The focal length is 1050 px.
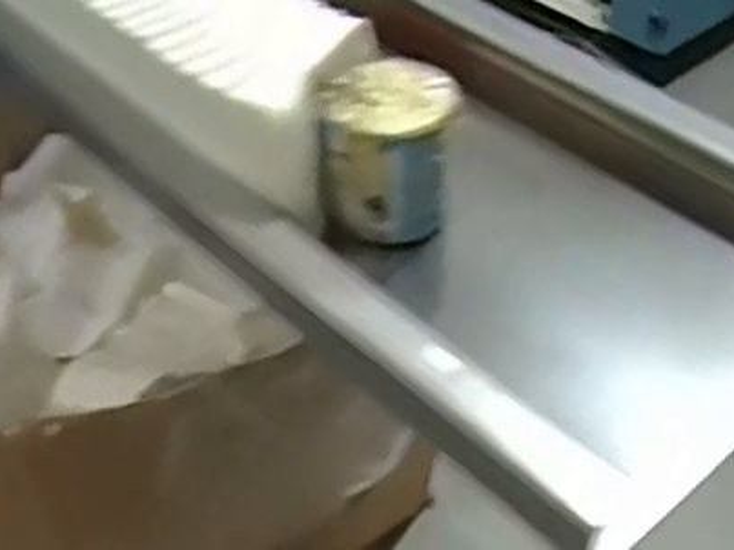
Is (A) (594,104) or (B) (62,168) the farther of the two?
(B) (62,168)

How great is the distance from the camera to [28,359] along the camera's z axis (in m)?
1.105

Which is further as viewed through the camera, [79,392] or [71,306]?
[71,306]

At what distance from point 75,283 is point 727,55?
168.6cm

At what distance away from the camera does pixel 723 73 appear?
2.256m

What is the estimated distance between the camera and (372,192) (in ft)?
2.189

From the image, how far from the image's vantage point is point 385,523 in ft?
4.853

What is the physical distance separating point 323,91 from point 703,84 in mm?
1786

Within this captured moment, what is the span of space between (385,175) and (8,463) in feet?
1.437

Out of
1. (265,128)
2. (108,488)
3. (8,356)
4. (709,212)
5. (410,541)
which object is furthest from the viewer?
(410,541)

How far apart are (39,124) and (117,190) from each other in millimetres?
220

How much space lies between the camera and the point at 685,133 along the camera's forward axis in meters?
0.701

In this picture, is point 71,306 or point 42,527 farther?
point 71,306

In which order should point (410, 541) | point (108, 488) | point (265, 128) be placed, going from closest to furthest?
point (265, 128)
point (108, 488)
point (410, 541)

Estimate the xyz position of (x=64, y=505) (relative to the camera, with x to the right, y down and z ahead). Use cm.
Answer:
(-26.2, 20.0, 91.7)

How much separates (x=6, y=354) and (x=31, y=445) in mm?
243

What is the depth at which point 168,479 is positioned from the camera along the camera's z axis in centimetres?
93.7

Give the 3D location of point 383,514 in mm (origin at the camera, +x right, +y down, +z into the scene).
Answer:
(23, 332, 1453)

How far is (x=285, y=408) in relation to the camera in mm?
941

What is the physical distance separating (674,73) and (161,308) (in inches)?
60.41

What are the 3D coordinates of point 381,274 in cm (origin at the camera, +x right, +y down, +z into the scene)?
(1.0, -0.1, 70.9)

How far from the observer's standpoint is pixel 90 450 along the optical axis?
893mm

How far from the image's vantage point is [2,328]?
1.074m
